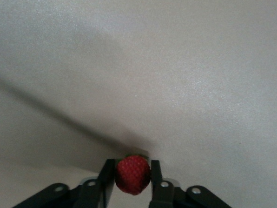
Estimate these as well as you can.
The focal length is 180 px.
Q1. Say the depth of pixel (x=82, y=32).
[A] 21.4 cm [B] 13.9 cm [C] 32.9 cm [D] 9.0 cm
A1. B

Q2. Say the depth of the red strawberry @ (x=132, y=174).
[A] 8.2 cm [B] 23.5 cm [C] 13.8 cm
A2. C

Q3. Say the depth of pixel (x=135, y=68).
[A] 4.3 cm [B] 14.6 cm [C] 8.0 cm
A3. B

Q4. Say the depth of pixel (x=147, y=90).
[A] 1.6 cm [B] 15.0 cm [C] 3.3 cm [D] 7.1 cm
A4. B

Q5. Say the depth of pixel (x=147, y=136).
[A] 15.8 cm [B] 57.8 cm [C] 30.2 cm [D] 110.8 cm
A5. A

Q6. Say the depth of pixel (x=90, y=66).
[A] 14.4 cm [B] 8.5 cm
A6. A

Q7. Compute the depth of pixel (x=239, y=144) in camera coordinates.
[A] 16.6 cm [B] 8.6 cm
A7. A

